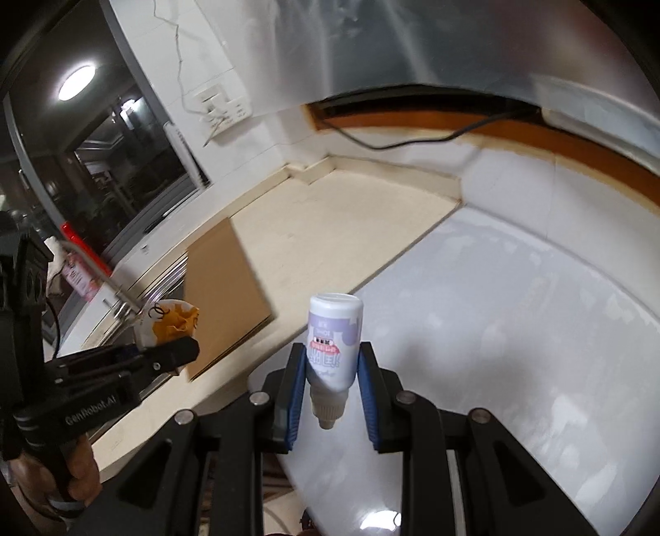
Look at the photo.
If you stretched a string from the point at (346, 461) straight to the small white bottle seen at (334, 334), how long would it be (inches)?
5.9 inches
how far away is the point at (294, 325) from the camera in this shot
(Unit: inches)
12.1 inches
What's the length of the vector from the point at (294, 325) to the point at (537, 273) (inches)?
11.8 inches
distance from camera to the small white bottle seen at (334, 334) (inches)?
4.1 inches
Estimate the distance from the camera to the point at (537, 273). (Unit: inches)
8.5 inches
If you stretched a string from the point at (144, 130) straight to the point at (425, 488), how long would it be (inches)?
38.4 inches
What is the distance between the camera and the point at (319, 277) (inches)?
13.9 inches
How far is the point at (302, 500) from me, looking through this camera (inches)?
6.3 inches
